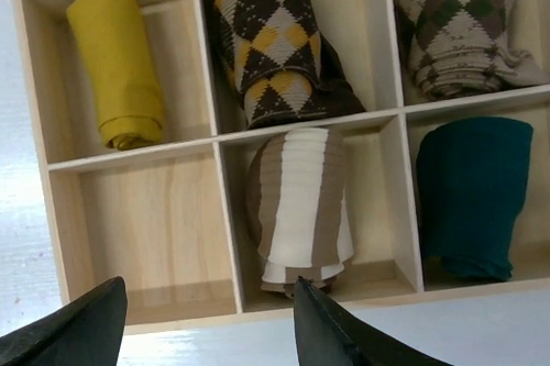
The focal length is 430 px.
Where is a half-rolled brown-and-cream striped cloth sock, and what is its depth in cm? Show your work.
Position in the image: (296, 204)
Edge pixels: (248, 217), (345, 207)
Apparent span = sqrt((345 - 248)**2 + (217 - 207)**2) = 98 px
Actual span ~ 6.0 cm
Depth = focal length * actual span / apparent span = 430 * 6.0 / 98 = 26.3 cm
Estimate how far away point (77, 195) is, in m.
0.307
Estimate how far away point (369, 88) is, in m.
0.290
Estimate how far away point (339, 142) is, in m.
0.250
